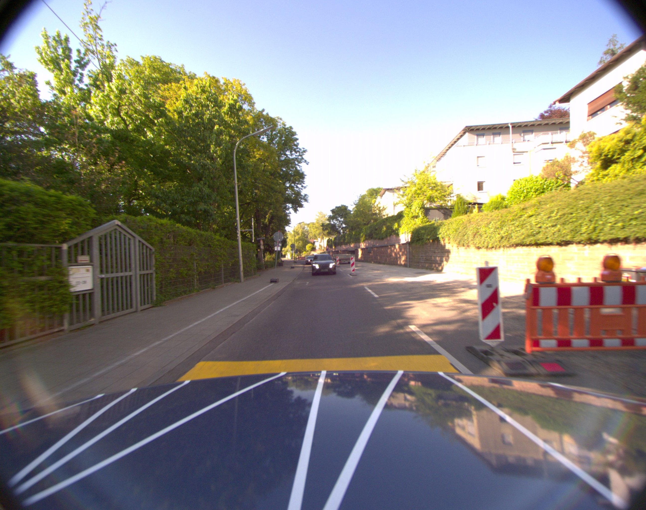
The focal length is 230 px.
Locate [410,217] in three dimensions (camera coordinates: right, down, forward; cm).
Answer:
(826, -384, 2180)

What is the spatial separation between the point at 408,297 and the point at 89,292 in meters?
8.77

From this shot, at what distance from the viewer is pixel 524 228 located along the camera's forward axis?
8.83 m

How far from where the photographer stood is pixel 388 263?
26650 mm

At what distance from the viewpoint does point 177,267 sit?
8.02 m

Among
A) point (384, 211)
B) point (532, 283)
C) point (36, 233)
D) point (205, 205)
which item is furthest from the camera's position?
point (384, 211)

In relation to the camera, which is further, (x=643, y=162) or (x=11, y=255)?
(x=643, y=162)

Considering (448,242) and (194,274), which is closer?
(194,274)

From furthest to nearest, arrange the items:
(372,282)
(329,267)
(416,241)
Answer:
(416,241)
(329,267)
(372,282)

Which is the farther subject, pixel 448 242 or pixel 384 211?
pixel 384 211

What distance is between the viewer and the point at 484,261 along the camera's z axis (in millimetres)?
11387

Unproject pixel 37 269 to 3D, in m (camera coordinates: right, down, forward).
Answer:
(-4.96, 0.20, 3.93)

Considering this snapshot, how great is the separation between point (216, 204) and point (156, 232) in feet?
17.7

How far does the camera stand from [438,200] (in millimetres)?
19801

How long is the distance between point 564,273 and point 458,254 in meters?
5.96

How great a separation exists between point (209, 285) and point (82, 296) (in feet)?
19.9

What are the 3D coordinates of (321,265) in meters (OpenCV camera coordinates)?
(-0.24, 0.59, 16.73)

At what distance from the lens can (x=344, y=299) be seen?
8293 mm

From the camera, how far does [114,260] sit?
216 inches

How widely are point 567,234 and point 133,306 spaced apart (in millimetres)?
12810

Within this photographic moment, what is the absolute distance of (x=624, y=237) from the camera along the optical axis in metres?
5.74

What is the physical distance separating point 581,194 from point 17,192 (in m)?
14.1

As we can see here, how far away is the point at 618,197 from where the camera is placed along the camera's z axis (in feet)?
20.6
